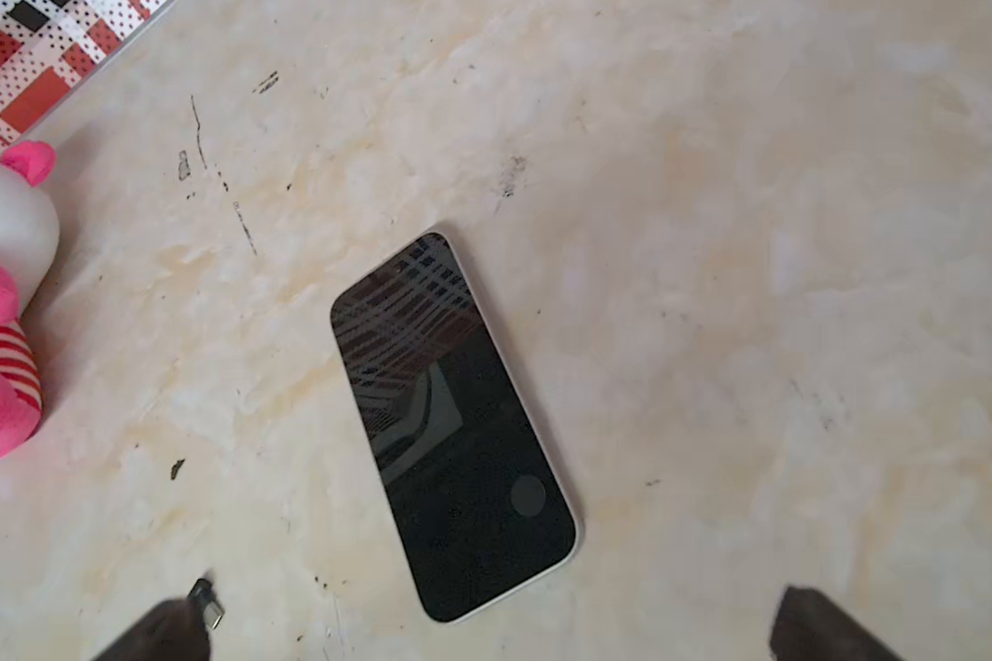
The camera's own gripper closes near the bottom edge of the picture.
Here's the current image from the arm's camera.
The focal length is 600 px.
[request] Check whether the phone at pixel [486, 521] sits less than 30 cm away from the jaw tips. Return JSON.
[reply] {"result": true}
